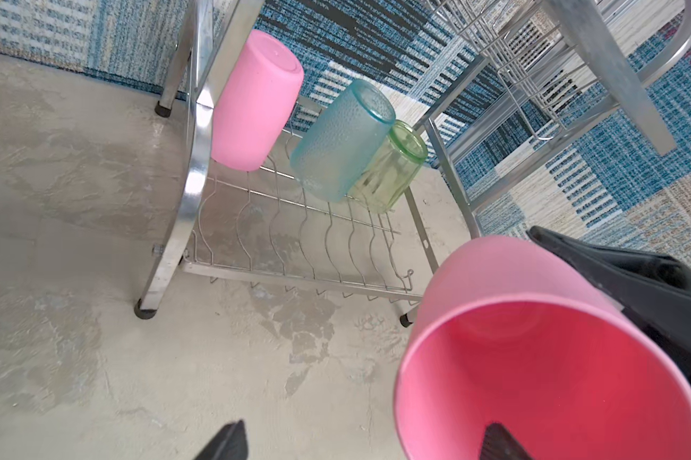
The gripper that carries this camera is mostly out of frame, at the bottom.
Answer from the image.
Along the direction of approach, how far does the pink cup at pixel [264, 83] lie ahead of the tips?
10.5 in ahead.
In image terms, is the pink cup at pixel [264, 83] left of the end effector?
Yes
